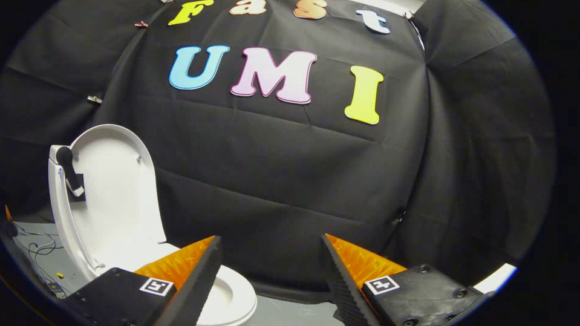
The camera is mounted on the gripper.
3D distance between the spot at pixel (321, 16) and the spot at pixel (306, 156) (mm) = 979
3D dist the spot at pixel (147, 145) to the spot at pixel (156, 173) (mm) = 185
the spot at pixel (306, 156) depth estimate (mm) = 772
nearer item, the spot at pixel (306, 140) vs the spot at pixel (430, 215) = spot at pixel (430, 215)
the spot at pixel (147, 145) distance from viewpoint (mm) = 824
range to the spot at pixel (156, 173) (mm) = 807
